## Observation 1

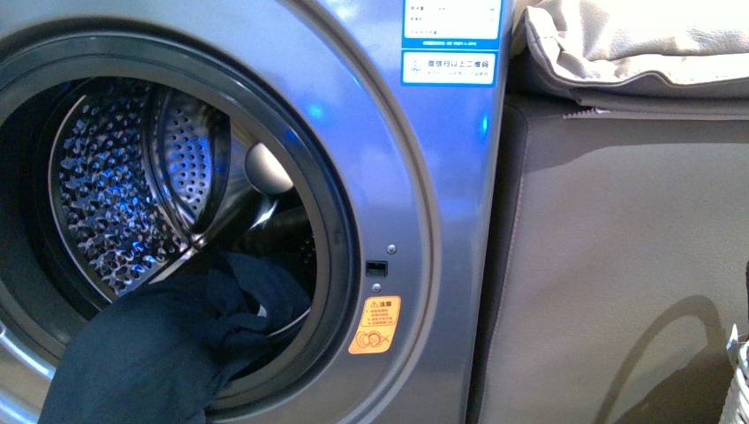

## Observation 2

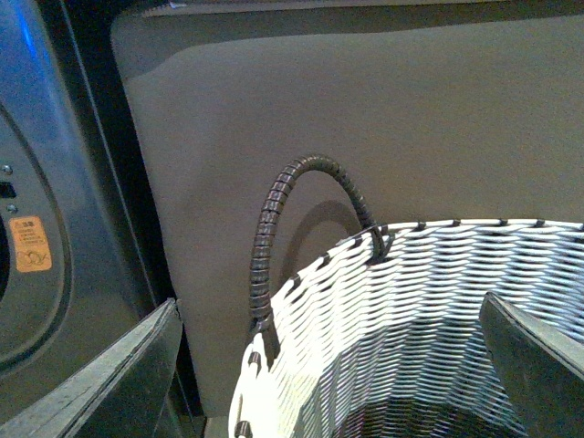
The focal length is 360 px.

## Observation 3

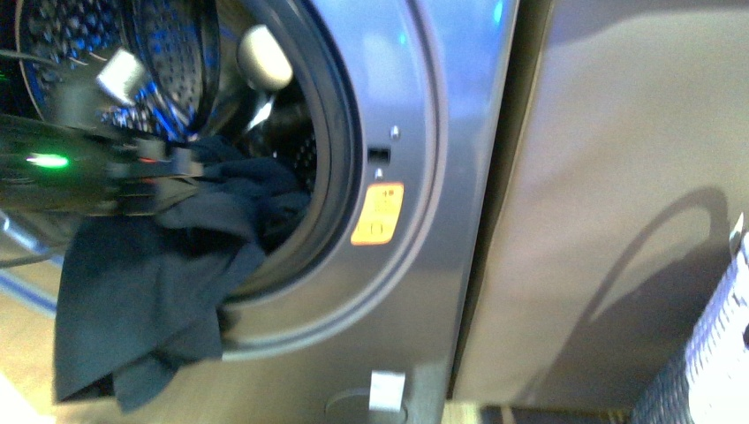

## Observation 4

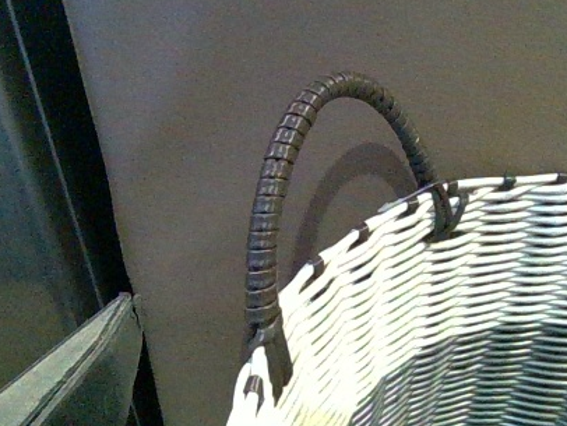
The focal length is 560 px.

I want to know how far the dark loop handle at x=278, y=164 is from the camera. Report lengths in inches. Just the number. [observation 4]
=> 8.0
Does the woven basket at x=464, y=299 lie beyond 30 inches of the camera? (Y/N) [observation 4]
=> N
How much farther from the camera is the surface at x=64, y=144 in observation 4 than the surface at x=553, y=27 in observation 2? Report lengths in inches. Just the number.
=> 3.7
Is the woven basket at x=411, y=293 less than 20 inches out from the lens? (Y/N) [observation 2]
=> Y
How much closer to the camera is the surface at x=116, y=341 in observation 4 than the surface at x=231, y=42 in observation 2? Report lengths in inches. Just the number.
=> 6.9
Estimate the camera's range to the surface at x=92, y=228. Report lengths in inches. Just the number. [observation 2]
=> 12.7
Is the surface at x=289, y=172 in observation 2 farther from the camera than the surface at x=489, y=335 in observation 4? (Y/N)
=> N
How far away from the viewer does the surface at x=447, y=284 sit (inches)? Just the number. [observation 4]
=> 13.0
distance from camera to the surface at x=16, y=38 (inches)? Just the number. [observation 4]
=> 11.8
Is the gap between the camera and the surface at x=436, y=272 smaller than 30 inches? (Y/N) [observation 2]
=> Y
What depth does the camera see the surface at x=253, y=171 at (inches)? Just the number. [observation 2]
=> 12.3
